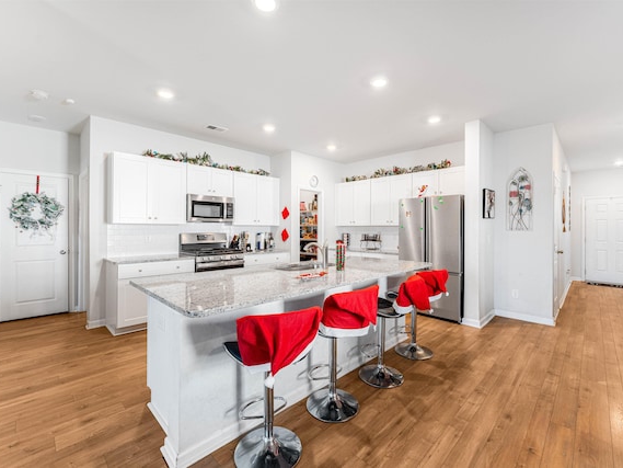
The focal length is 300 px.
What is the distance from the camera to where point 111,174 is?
390 cm

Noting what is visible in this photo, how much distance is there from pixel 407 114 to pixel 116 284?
159 inches

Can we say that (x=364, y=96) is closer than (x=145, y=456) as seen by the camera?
No

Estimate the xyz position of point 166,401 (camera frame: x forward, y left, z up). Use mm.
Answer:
(1925, 903, -1049)

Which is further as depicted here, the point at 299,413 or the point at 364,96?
the point at 364,96

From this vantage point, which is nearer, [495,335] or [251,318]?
[251,318]

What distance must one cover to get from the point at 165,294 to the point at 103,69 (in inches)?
91.3

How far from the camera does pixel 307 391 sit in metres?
2.39

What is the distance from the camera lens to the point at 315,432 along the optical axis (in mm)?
1990

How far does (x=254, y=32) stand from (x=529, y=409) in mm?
3417

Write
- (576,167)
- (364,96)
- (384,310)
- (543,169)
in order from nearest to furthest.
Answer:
(384,310)
(364,96)
(543,169)
(576,167)

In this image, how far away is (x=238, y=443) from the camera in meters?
1.89

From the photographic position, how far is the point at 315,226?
6003 mm

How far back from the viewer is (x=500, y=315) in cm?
443

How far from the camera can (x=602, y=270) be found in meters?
6.83

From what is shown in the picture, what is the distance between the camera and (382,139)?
4782mm

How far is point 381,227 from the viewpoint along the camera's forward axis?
594 cm

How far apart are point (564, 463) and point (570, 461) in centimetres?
5

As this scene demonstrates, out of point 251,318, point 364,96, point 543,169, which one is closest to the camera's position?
point 251,318

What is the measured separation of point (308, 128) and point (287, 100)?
0.96 meters

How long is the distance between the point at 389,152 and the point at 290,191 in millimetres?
1968

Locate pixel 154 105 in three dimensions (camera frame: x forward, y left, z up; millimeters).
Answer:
(3554, 1805, 1481)

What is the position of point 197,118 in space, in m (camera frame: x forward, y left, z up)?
(3.96, 1.46, 1.48)
